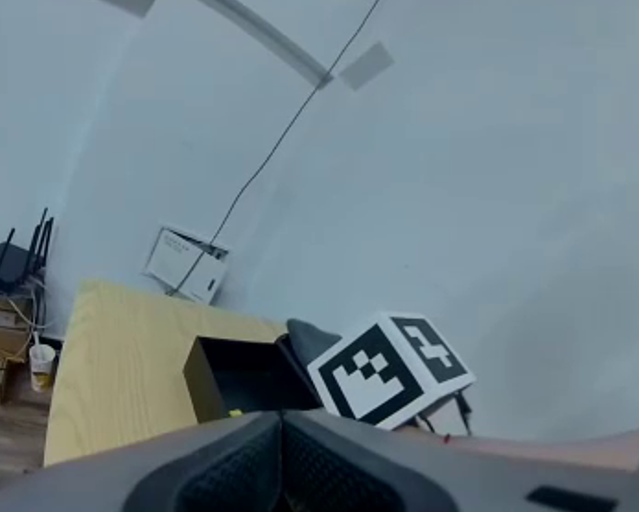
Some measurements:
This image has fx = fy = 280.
box pixel = column 245, row 374
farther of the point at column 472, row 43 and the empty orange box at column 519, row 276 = Not in this picture.
the point at column 455, row 109 camera distance = 27.2 inches.
